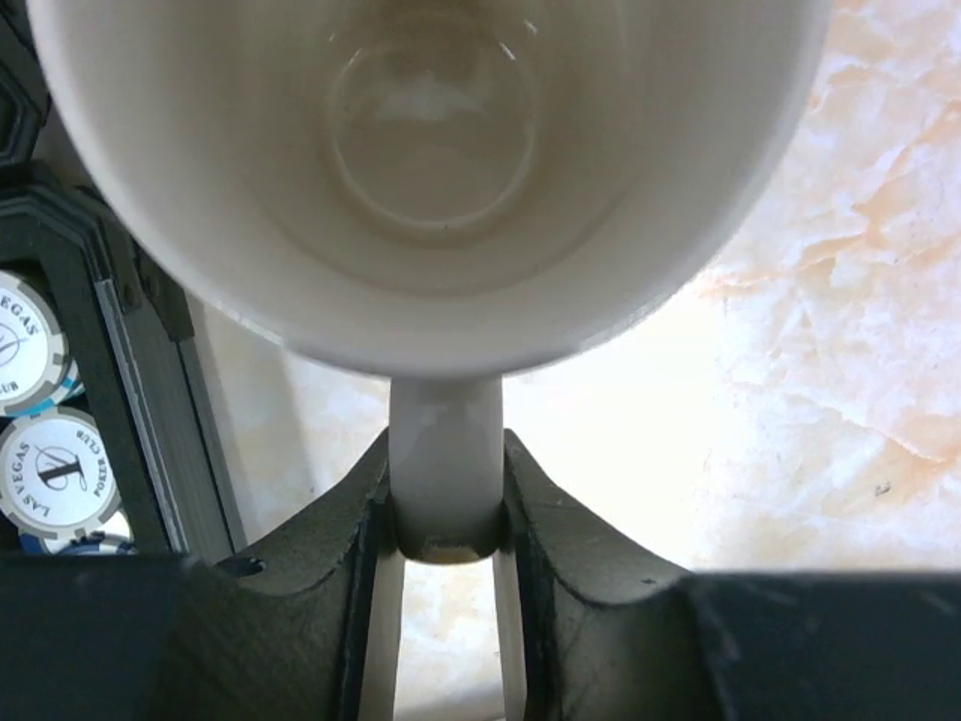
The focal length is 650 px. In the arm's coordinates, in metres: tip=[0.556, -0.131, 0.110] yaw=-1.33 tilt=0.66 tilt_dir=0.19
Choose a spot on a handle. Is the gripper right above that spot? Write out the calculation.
Handle: at (445, 412)
Going straight down, the gripper lands at: (449, 444)
Offset right in the picture ≈ -0.003 m
Offset up in the picture ≈ 0.019 m
Picture right, in the arm's axes = (cos(yaw), sin(yaw)) = (cos(-1.33), sin(-1.33)) = (0.238, -0.971)
Picture up, in the arm's axes = (-sin(yaw), cos(yaw)) = (0.971, 0.238)
Move = offset right × picture right + offset up × picture up = -0.003 × (0.238, -0.971) + 0.019 × (0.971, 0.238) = (0.018, 0.007) m
Goal = tip + move = (0.556, -0.131) + (0.018, 0.007) = (0.574, -0.124) m
Length of the move = √(0.018² + 0.007²) = 0.019 m
Lined up (within 0.02 m)? 0.019 < 0.02, so yes
